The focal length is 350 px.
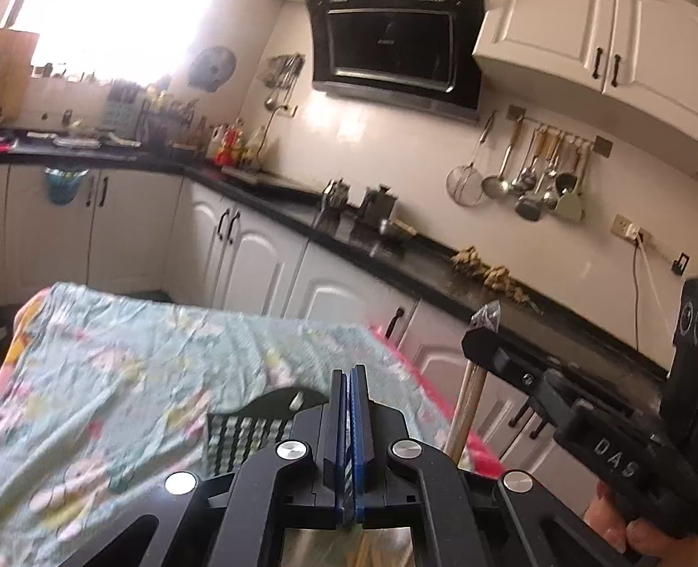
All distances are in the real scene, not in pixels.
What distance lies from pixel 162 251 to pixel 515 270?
154.7 centimetres

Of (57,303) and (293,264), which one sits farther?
(293,264)

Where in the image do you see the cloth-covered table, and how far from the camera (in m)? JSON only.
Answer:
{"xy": [125, 368], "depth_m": 0.437}

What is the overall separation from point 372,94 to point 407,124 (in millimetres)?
216

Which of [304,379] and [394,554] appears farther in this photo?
[304,379]

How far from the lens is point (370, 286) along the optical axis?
0.939 m

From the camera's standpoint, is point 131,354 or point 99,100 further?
point 99,100

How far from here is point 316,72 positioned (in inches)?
61.55

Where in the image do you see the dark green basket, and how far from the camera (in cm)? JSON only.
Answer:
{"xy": [251, 431], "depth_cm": 31.8}

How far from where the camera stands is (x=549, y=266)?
1.147m

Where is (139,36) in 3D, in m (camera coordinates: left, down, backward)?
(1.128, -1.376, -1.319)

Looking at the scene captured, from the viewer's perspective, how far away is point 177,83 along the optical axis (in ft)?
5.289

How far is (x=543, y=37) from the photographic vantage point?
798 mm

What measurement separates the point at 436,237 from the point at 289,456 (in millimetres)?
1388

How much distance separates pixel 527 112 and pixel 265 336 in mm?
1247

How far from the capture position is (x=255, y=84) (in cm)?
193.7

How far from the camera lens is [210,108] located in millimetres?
1833

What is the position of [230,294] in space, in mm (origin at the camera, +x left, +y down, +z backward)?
(452, 40, -1296)

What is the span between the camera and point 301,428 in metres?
0.091
